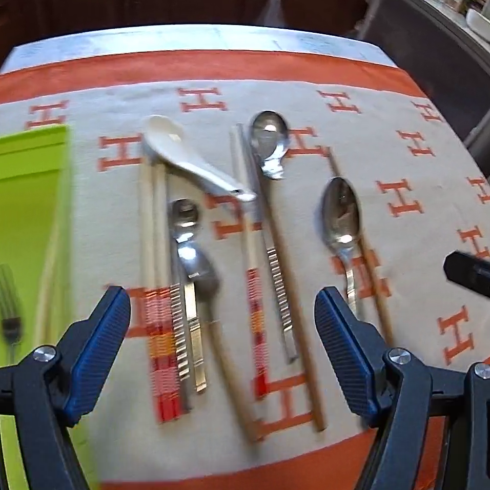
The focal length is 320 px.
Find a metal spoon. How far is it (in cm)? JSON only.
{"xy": [267, 130], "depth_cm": 30.6}
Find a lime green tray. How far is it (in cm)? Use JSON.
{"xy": [2, 207], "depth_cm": 23.3}
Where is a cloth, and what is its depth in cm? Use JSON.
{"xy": [190, 473], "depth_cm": 14.9}
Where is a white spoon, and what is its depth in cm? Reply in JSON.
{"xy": [164, 137], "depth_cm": 28.1}
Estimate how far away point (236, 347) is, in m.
0.20
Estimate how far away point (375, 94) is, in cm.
39.3
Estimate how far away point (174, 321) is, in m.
0.20
